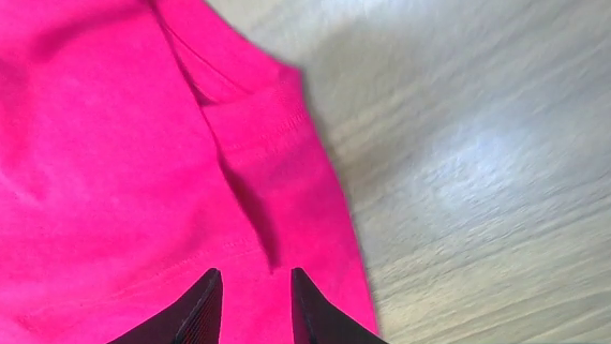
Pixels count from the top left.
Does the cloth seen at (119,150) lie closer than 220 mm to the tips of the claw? yep
